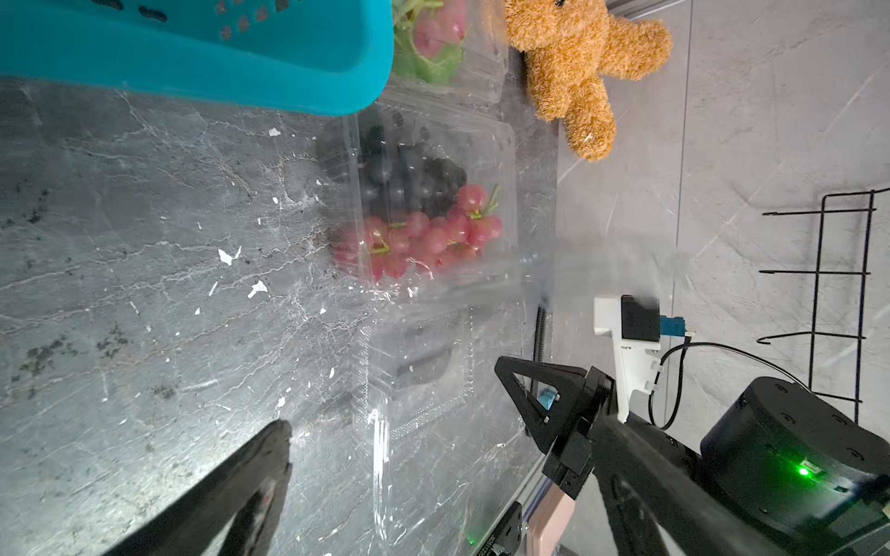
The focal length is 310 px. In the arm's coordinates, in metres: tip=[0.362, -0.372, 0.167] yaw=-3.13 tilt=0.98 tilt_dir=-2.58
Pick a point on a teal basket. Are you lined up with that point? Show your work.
Teal basket: pixel (143, 49)
Spot straight below the gripper: (252, 353)
Error right in the picture ≈ -0.061 m
Error up in the picture ≈ 0.098 m
Picture right, in the arm's axes = (cos(yaw), sin(yaw)) = (cos(-3.13), sin(-3.13)) = (-1.000, -0.012)
Picture up, in the arm's axes = (-sin(yaw), cos(yaw)) = (0.012, -1.000)
Move = error right × picture right + error up × picture up = -0.061 × (-1.000, -0.012) + 0.098 × (0.012, -1.000) = (0.062, -0.097) m
Target = tip + move = (0.362, -0.372) + (0.062, -0.097) = (0.424, -0.469) m
Length of the move = √(0.062² + (-0.097)²) = 0.115 m
Lined up (within 0.02 m)? 0.115 ≥ 0.02, so no
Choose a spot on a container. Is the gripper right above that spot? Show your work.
Container: pixel (449, 56)
Spot straight below the gripper: (252, 353)
Error right in the picture ≈ 0.095 m
Error up in the picture ≈ 0.182 m
Picture right, in the arm's axes = (cos(yaw), sin(yaw)) = (cos(-3.13), sin(-3.13)) = (-1.000, -0.012)
Picture up, in the arm's axes = (-sin(yaw), cos(yaw)) = (0.012, -1.000)
Move = error right × picture right + error up × picture up = 0.095 × (-1.000, -0.012) + 0.182 × (0.012, -1.000) = (-0.093, -0.183) m
Target = tip + move = (0.362, -0.372) + (-0.093, -0.183) = (0.269, -0.555) m
Length of the move = √((-0.093)² + (-0.183)²) = 0.205 m
Lined up (within 0.02 m)? 0.205 ≥ 0.02, so no
